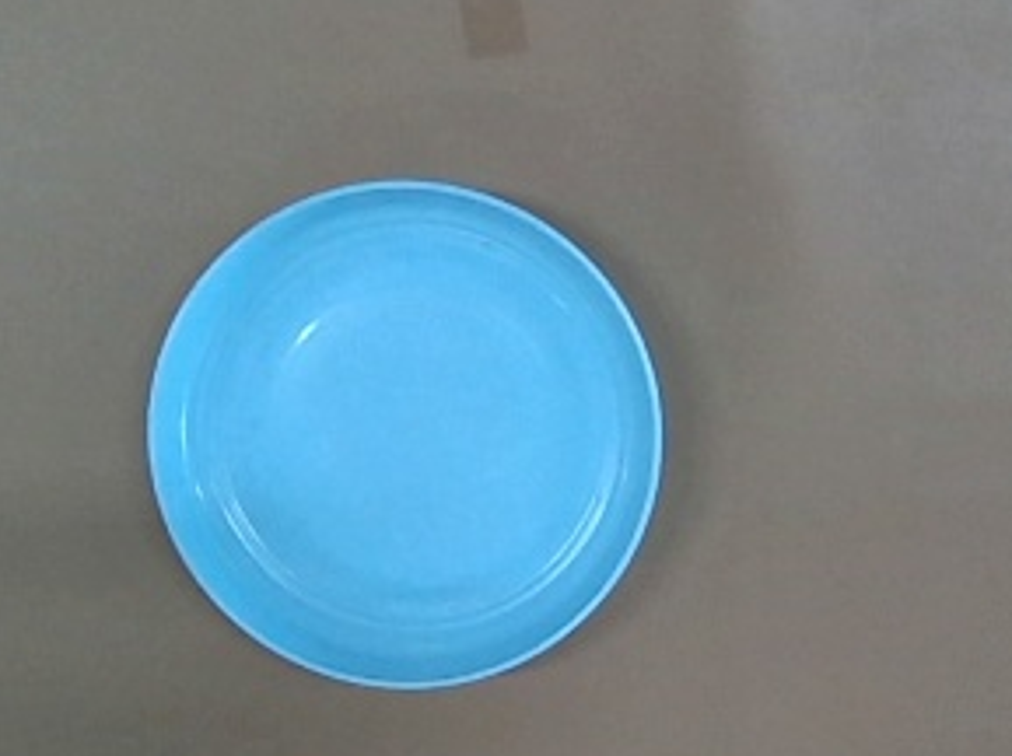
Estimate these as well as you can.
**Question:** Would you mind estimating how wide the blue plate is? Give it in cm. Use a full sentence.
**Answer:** The blue plate is roughly 19.7cm across.

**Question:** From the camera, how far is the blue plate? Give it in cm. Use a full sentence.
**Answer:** By my estimate, the blue plate is 54.1cm from the camera.

